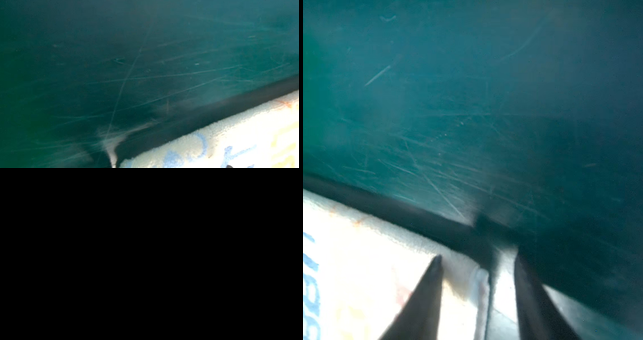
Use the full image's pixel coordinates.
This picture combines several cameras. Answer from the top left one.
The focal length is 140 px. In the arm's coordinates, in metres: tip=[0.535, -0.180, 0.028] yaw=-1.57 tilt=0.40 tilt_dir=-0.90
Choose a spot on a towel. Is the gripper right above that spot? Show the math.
Towel: at (251, 138)
Where the gripper would land: (163, 157)
Error right in the picture ≈ 0.079 m
Error up in the picture ≈ 0.000 m
Picture right, in the arm's axes = (cos(yaw), sin(yaw)) = (cos(-1.57), sin(-1.57)) = (0.001, -1.000)
Picture up, in the arm's axes = (-sin(yaw), cos(yaw)) = (1.000, 0.001)
Move = error right × picture right + error up × picture up = 0.079 × (0.001, -1.000) + 0.000 × (1.000, 0.001) = (0.000, -0.079) m
Target = tip + move = (0.535, -0.180) + (0.000, -0.079) = (0.535, -0.259) m
Length of the move = √(0.000² + (-0.079)²) = 0.079 m
Lined up (within 0.02 m)? 0.079 ≥ 0.02, so no
